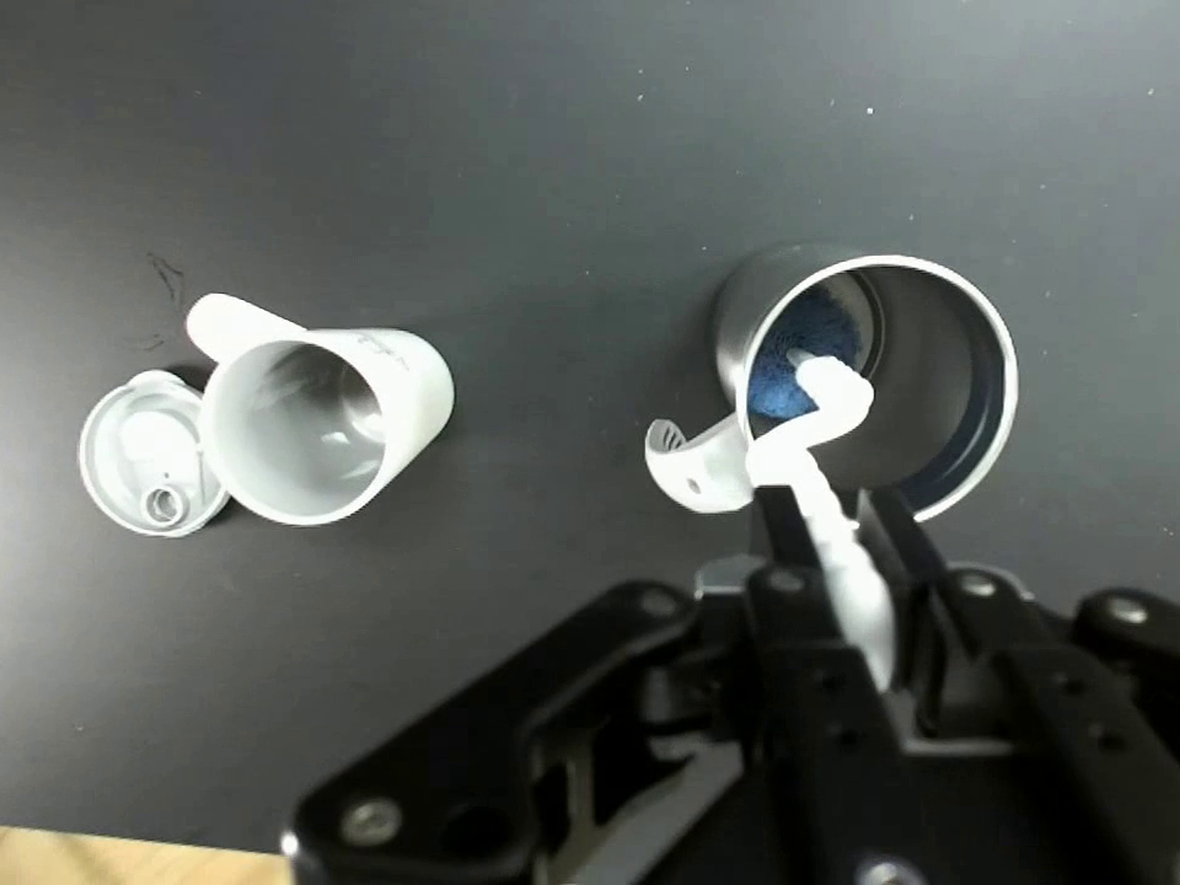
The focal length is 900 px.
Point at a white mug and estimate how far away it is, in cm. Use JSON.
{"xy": [328, 397], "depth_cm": 49.8}
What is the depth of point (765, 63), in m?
0.473
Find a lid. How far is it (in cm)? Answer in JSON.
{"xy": [154, 487], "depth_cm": 51.5}
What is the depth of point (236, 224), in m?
0.499
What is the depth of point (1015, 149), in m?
0.479
